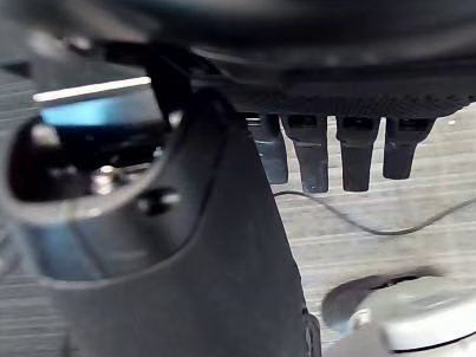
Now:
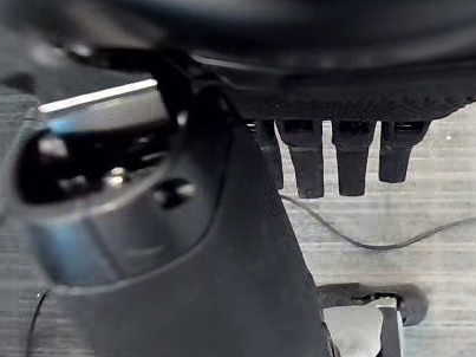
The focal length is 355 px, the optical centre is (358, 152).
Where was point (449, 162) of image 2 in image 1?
[453, 144]
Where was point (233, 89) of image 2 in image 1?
on the gripper
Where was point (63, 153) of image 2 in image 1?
on the gripper
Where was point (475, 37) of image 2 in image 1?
on the gripper
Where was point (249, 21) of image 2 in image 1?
on the gripper
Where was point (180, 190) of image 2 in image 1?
on the gripper
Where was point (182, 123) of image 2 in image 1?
on the gripper
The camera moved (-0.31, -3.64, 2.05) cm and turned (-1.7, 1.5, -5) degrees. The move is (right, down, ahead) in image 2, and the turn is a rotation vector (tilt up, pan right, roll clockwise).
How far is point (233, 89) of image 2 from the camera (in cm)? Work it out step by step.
Match in image 1: it moves with the camera, so can't triangulate
Depth by eye ≈ 6.7 cm
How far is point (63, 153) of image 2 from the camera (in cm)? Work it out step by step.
Match in image 1: it moves with the camera, so can't triangulate
Depth by eye ≈ 5.7 cm
